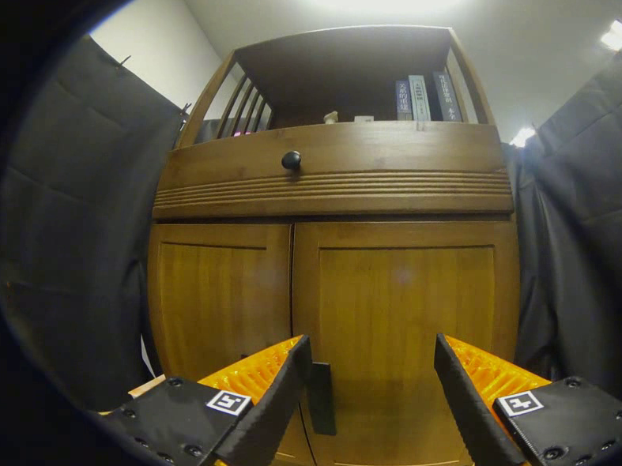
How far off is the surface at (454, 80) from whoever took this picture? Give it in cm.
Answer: The distance between the lens and the surface at (454, 80) is 40.4cm.
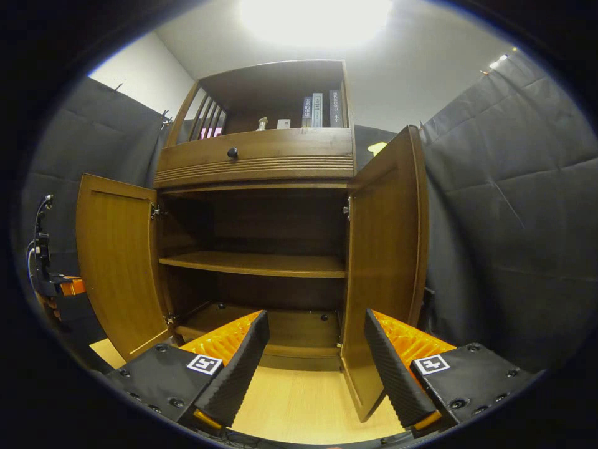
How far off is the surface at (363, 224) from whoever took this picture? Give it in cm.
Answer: The distance between the lens and the surface at (363, 224) is 33.3cm.
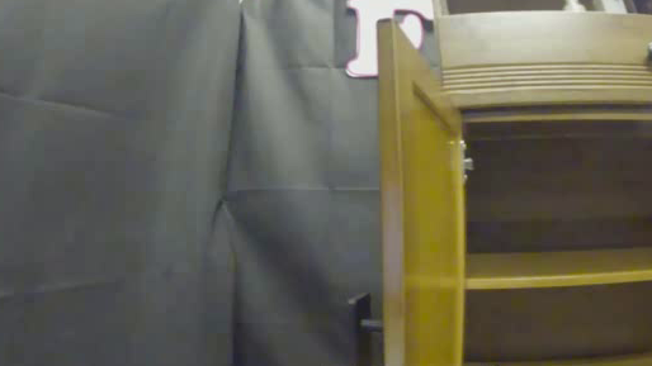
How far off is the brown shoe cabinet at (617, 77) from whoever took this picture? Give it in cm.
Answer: The distance between the lens and the brown shoe cabinet at (617, 77) is 41.9cm.
